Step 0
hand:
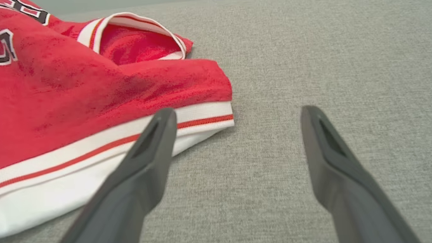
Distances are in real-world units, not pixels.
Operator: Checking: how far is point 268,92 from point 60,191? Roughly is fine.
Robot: Roughly 151 mm in a straight line.
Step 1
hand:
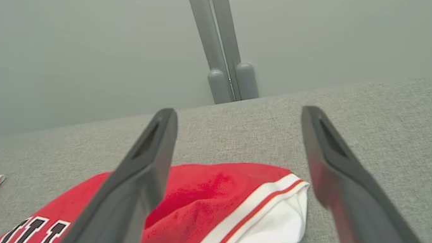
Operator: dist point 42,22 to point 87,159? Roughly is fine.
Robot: 419 mm
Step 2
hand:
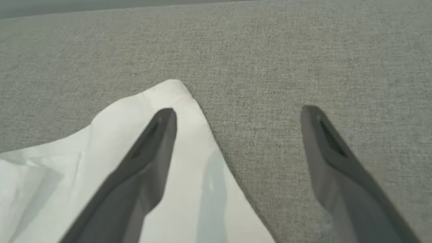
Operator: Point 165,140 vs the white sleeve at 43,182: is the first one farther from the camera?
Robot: no
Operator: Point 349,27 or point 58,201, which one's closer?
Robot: Point 58,201 is nearer the lens.
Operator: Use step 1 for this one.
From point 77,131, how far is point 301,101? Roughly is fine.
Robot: ~302 mm
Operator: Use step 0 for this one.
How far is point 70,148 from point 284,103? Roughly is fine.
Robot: Roughly 143 mm in a straight line.
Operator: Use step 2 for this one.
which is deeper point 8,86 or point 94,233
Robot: I'd go with point 8,86.
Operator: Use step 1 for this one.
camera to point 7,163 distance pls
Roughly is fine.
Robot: It's roughly 397 mm from the lens.
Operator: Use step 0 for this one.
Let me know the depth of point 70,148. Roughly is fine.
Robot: Close to 196 mm.
